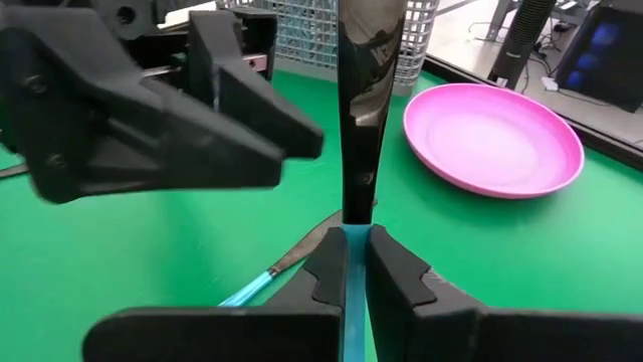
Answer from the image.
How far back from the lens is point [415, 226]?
0.313 m from the camera.
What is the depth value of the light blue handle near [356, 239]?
Roughly 0.097 m from the viewpoint.
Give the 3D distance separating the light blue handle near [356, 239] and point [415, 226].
I get 0.231 m.
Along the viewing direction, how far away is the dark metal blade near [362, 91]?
Around 0.090 m.
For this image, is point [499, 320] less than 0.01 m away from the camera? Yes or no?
No.
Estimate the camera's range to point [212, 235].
About 0.302 m from the camera.
